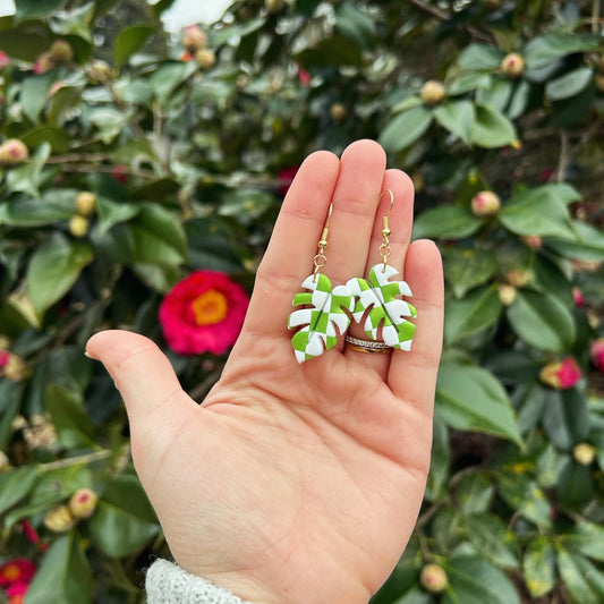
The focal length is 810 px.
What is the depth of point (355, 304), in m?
0.314
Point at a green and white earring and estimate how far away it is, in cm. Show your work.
Location: (382, 303)
Endpoints: (382, 351), (385, 189)
Size in pixels = sqrt((385 - 382)^2 + (351 - 189)^2) = 162 px
True size: about 6.2 cm
Distance = focal length * true size / size in pixels = 810 * 6.2 / 162 = 31.0 cm
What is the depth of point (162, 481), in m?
0.290
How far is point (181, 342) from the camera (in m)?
0.379
